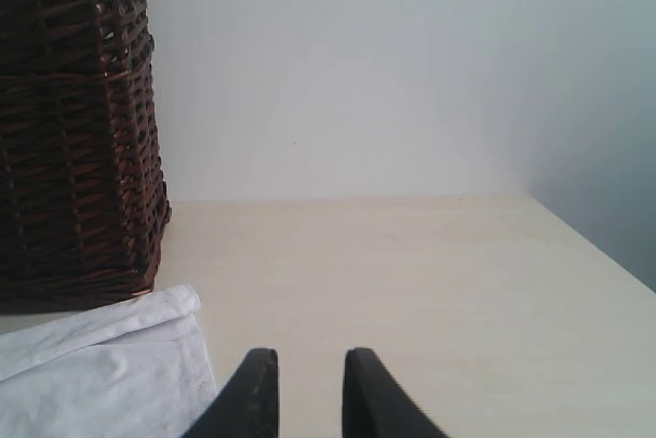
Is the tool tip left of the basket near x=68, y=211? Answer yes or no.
no

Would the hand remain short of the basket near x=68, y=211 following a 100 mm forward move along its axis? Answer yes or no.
yes

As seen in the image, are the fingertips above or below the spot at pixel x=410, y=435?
above

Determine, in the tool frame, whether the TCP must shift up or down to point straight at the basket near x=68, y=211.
down

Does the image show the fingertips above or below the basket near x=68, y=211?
below

